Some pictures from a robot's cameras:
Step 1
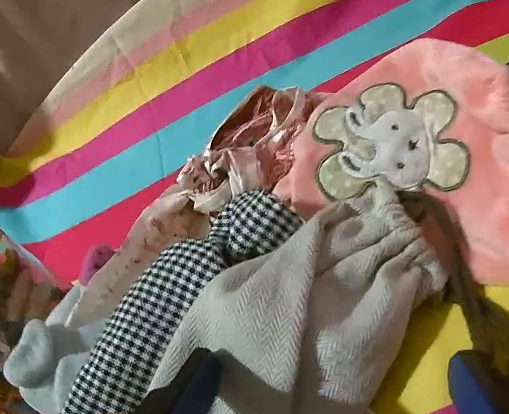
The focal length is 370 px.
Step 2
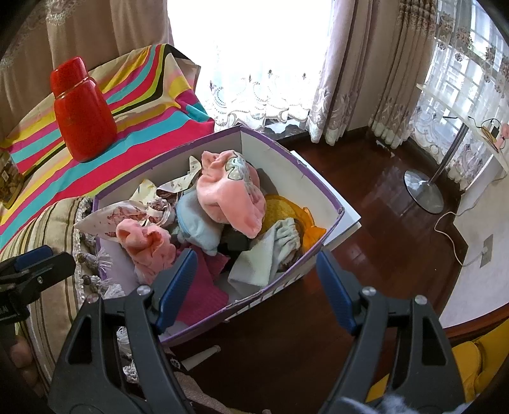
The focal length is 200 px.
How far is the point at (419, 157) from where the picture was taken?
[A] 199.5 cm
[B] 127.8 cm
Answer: [B]
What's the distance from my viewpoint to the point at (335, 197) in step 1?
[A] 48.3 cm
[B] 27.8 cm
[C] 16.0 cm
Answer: [C]
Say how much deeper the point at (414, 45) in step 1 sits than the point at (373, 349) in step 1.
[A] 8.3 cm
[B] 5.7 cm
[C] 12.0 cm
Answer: [B]
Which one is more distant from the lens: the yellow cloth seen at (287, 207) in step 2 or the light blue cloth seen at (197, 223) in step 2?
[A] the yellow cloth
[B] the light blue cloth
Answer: [A]
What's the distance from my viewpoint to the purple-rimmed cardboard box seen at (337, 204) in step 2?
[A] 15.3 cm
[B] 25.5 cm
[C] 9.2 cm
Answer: [B]
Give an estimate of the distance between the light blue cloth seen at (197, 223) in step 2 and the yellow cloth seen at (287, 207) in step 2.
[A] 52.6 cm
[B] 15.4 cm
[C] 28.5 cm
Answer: [B]
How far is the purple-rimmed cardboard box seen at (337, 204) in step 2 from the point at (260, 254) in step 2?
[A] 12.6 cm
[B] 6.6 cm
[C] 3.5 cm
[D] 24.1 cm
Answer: [A]
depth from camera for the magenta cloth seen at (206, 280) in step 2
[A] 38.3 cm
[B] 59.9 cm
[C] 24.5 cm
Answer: [C]
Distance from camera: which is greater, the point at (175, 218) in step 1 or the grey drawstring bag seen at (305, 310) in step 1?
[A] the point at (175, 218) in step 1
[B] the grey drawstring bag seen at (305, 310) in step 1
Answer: [A]
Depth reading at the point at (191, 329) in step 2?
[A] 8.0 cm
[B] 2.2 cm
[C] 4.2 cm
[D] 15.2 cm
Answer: [D]
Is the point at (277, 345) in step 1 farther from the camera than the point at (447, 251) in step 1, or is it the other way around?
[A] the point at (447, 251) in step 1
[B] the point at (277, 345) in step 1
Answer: [A]
